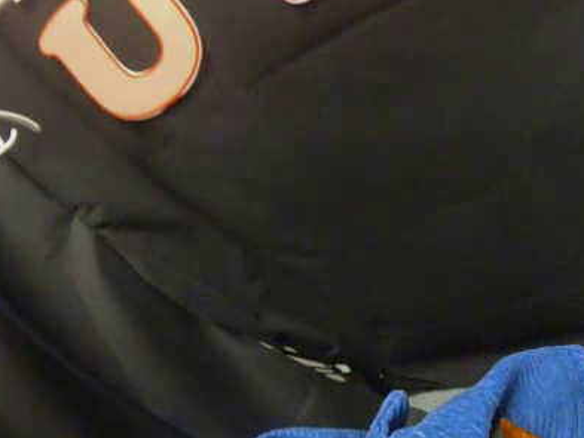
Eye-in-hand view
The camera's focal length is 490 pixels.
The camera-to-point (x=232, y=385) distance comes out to 0.959 meters.
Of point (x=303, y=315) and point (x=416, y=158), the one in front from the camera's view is point (x=416, y=158).
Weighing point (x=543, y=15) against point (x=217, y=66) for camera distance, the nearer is point (x=543, y=15).
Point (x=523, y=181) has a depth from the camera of 0.692 meters.
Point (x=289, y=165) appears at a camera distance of 0.772 meters.
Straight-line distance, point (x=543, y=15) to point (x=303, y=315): 0.803 meters.
